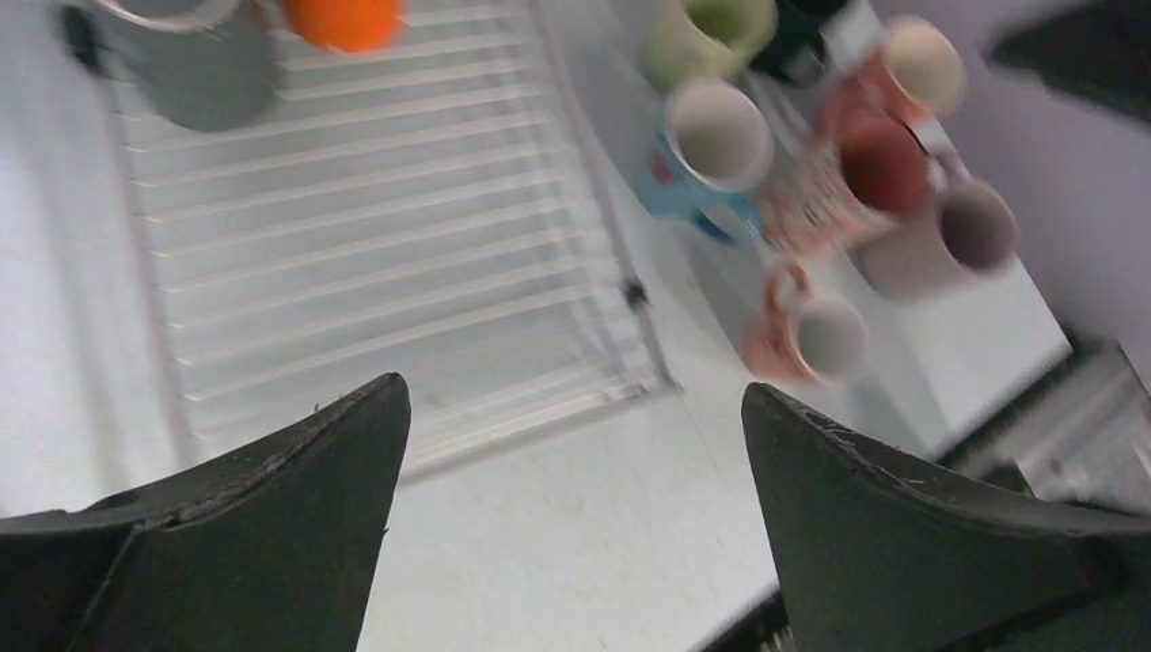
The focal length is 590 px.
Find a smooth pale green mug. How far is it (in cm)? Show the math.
Location: (684, 48)
Edges: (648, 45), (764, 45)
Size in the image = 764 - 648 = 116 px
Actual size ~ 9.8 cm
Depth = focal length * actual size / size in the image = 590 * 9.8 / 116 = 49.8 cm
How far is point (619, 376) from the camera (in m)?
0.477
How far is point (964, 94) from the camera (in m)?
0.637
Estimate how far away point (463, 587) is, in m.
0.416
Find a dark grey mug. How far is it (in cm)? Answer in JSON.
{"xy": [189, 46], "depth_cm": 31.4}
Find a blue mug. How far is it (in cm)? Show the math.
Location: (725, 136)
Edges: (657, 137), (762, 178)
Size in the image = sqrt((762 - 657)**2 + (178 - 137)**2) = 113 px
Actual size ~ 8.2 cm
Depth = focal length * actual size / size in the image = 590 * 8.2 / 113 = 42.8 cm
